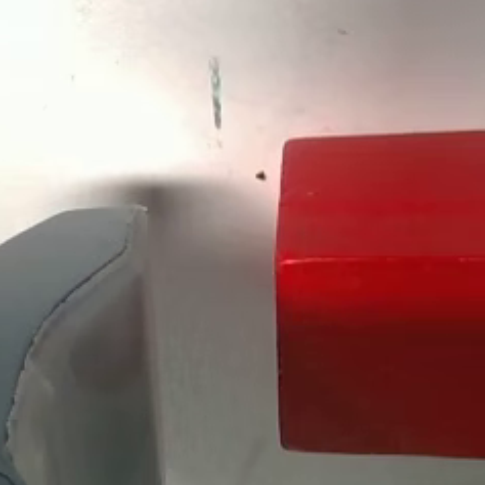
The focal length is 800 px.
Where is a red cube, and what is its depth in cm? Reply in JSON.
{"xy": [424, 258], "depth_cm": 10.7}
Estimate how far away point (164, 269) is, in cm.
16.6
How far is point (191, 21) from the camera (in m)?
0.136
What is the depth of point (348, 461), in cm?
18.9
